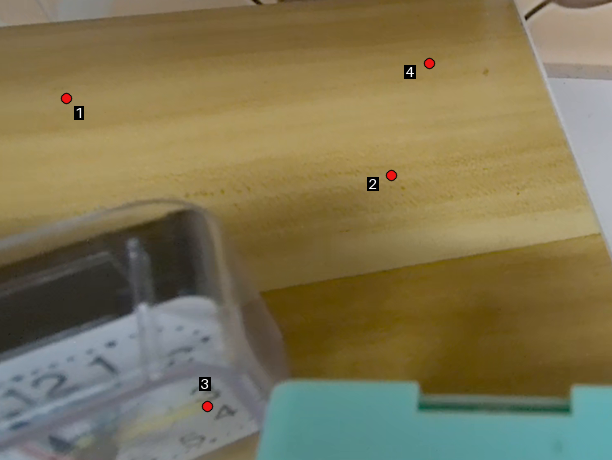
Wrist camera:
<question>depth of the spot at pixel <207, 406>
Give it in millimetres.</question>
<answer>The depth is 108 mm.</answer>
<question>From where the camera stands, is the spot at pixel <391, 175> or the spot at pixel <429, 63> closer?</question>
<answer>the spot at pixel <391, 175></answer>
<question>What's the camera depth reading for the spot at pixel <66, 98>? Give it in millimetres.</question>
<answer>About 219 mm.</answer>
